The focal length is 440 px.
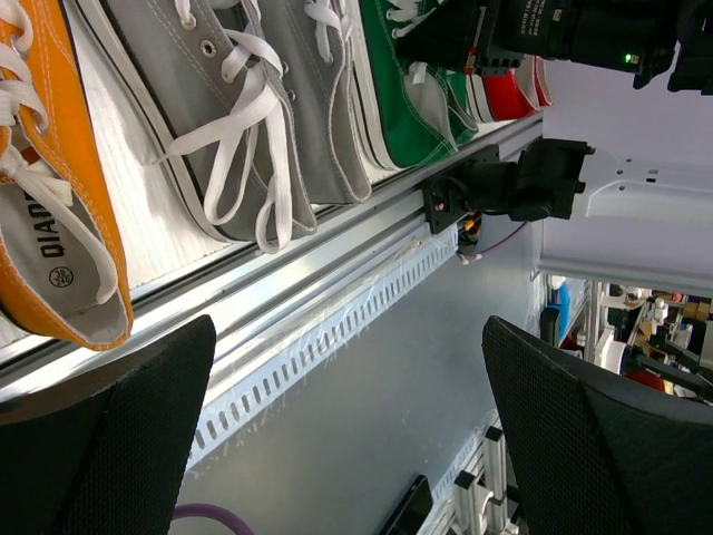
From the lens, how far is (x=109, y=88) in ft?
0.808

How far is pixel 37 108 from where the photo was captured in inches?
6.50

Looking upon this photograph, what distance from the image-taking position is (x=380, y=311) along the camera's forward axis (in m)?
0.482

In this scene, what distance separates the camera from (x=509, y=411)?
0.118 metres

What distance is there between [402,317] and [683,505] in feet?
1.500

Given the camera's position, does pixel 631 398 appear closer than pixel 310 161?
Yes

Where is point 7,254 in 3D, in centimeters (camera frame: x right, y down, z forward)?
(-13.9, -0.6, 17.2)

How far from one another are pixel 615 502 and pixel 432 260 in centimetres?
48.7

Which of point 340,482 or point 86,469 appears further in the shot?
point 340,482

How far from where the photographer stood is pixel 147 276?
0.280 m

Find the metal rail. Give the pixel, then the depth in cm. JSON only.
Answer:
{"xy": [334, 301], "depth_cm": 42.2}

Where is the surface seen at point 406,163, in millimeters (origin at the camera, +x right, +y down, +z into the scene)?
(46, -101, 415)

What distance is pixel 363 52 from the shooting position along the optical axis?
37.0cm

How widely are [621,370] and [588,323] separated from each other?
0.207m

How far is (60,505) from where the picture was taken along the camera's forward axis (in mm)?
68

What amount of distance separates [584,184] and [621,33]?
182 mm

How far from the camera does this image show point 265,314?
359mm

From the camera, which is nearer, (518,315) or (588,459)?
(588,459)
